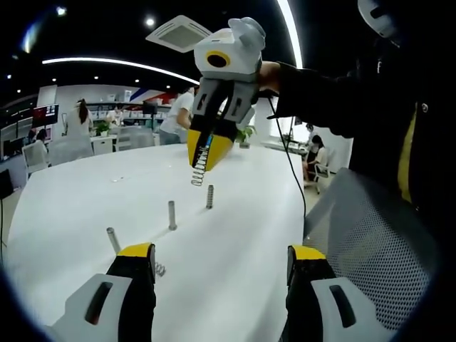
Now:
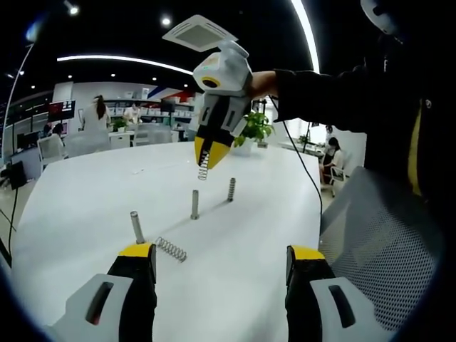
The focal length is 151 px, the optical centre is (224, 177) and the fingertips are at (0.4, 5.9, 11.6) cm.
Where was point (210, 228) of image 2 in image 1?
[190, 237]
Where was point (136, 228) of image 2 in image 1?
[114, 244]
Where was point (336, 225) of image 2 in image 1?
[320, 229]
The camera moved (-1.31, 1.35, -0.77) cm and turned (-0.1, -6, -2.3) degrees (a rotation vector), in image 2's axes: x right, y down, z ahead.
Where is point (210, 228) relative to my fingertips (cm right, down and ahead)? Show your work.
In image 1: (190, 237)
Lens distortion: small
Without the rotation = (190, 237) rotated by (0.1, 6, 2.3) degrees = (204, 235)
Disparity in y = 235 - 228 = 7 px, too small to triangulate
Depth by eye ≈ 26.4 cm
Right of the camera ≈ -2.6 cm
Down from the camera ≈ 9.4 cm
Offset = (right, down, depth) - fingertips = (-2.6, 9.4, 26.4) - (0.4, 5.9, 11.6) = (-3.0, 3.5, 14.8) cm
If I closed now, would that point be between the fingertips? no
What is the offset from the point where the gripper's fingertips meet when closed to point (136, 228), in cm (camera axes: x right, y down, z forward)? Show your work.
In image 1: (114, 244)
Lens distortion: too large to triangulate
Depth by eye ≈ 18.2 cm
Right of the camera ≈ -12.7 cm
Down from the camera ≈ 7.4 cm
Offset = (right, down, depth) - fingertips = (-12.7, 7.4, 18.2) - (0.4, 5.9, 11.6) = (-13.1, 1.5, 6.6) cm
If I closed now, would that point be between the fingertips? no
